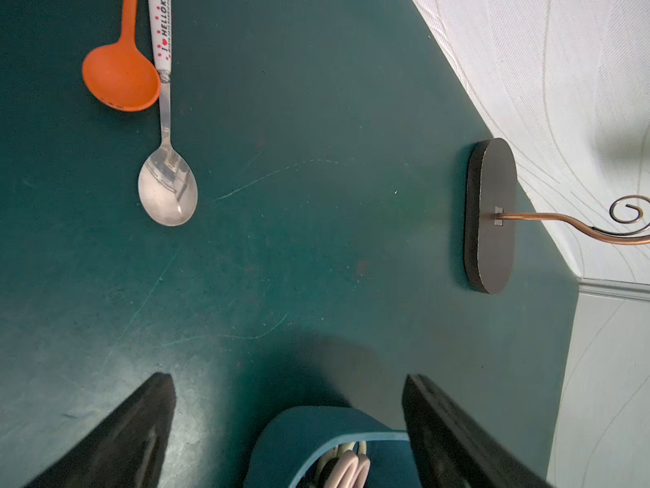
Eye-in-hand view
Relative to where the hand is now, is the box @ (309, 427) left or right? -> Right
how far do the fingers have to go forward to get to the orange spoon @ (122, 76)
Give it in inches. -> 5.1 inches
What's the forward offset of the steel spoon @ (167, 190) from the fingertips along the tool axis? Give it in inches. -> 4.1 inches
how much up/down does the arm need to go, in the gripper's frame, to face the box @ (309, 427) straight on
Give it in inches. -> Down: 4.8 inches
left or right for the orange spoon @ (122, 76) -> Left
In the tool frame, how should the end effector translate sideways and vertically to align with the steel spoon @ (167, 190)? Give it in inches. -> Left: 3.1 inches, then up: 1.4 inches
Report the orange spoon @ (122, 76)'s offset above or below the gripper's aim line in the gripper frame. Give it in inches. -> Up: 3.7 inches
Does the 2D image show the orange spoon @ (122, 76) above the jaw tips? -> Yes
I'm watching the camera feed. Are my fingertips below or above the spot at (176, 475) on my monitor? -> Above
